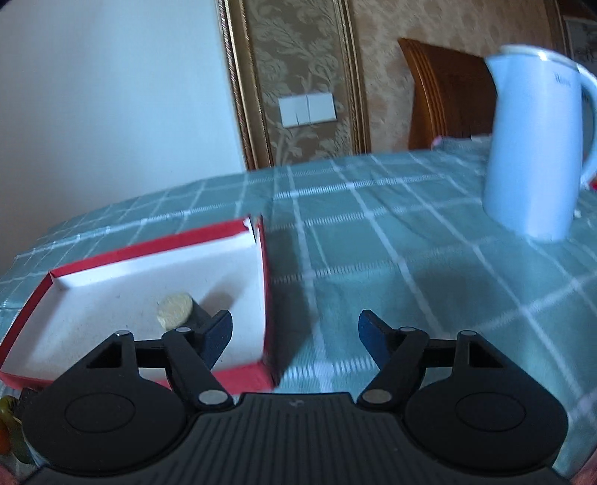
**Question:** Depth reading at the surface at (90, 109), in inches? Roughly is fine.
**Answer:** 24

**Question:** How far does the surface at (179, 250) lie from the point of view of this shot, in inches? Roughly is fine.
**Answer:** 12

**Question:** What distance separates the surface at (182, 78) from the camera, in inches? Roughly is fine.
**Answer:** 26

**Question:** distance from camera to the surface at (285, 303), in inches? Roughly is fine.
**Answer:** 9

